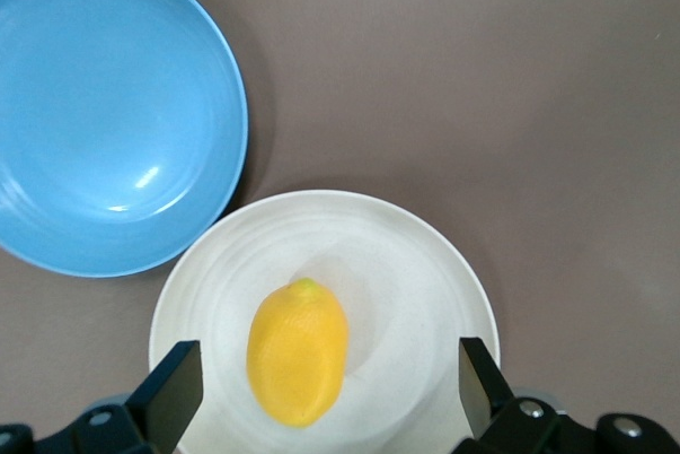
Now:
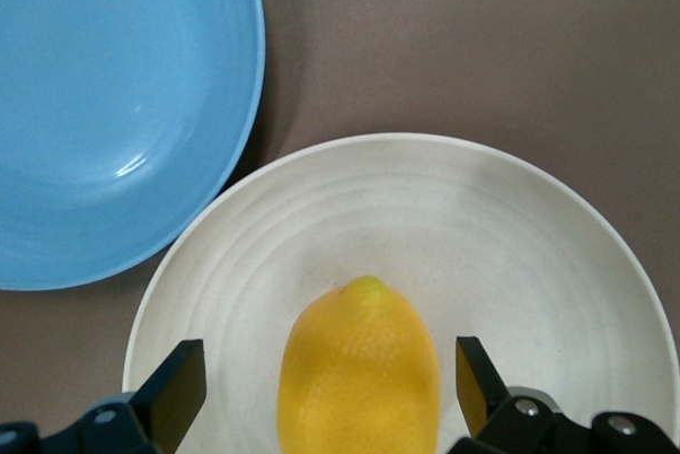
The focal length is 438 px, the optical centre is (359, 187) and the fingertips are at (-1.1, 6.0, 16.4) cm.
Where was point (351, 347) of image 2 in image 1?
[290, 320]
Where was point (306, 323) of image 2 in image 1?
[265, 305]
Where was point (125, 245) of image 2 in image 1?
[152, 251]
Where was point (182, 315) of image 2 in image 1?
[188, 297]
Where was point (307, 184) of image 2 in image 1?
[273, 216]
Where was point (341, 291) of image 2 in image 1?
[288, 287]
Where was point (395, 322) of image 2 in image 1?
[318, 307]
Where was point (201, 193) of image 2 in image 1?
[204, 219]
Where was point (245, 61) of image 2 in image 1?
[235, 132]
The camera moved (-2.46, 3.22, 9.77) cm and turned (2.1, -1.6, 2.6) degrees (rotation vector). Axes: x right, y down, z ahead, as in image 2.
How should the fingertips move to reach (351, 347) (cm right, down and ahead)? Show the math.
Match in image 1: (290, 320)
Lens distortion: small
Corrected for the turn = (290, 320) rotated by (-2.1, 1.6, -2.6) degrees = (308, 340)
Shift in x = 308 - 351 = -43 px
Pixels from centre = 308 - 359 = -51 px
Depth = (focal length × move right - pixels from centre × move ahead) / shift = (438 × (-2.46) - (-51) × 9.77) / (-43) = (-1077.48 - (-498.27)) / (-43) = -579.21 / (-43) = 13.5 cm
Right of the camera = (x - centre x) × depth / focal length = (351 - 359) × 13.5 / 438 = -0.2 cm
Down from the camera = (y - centre y) × depth / focal length = (347 - 187) × 13.5 / 438 = 4.9 cm
Offset = (right, down, depth) - fingertips = (-0.2, 4.9, 13.5) - (-1.1, 6.0, 16.4) = (0.9, -1.1, -2.9) cm
If I closed now, would that point be between the fingertips? maybe
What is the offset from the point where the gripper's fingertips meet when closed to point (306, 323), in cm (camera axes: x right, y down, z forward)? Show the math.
Match in image 1: (265, 305)
Lens distortion: small
Corrected for the turn = (265, 305) rotated by (-2.1, 1.6, -2.6) degrees = (283, 326)
Shift in x = 283 - 306 = -23 px
Pixels from centre = 283 - 359 = -76 px
Depth = (focal length × move right - pixels from centre × move ahead) / shift = (438 × (-2.46) - (-76) × 9.77) / (-23) = (-1077.48 - (-742.52)) / (-23) = -334.96 / (-23) = 14.6 cm
Right of the camera = (x - centre x) × depth / focal length = (306 - 359) × 14.6 / 438 = -1.8 cm
Down from the camera = (y - centre y) × depth / focal length = (323 - 187) × 14.6 / 438 = 4.5 cm
Offset = (right, down, depth) - fingertips = (-1.8, 4.5, 14.6) - (-1.1, 6.0, 16.4) = (-0.7, -1.5, -1.8) cm
If I closed now, would that point be between the fingertips? maybe
